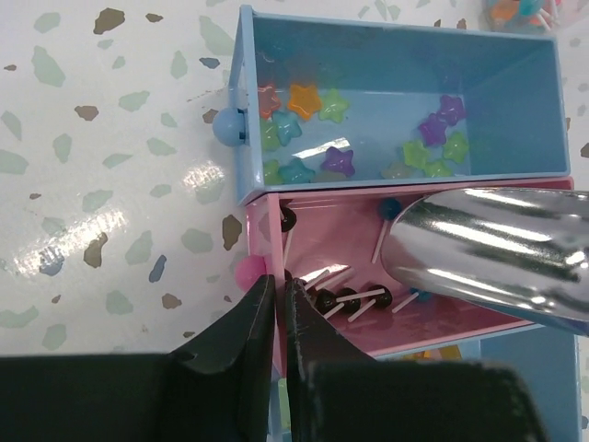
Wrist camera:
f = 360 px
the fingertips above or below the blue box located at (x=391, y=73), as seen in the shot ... below
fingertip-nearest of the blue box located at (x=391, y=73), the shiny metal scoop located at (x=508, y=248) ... the shiny metal scoop
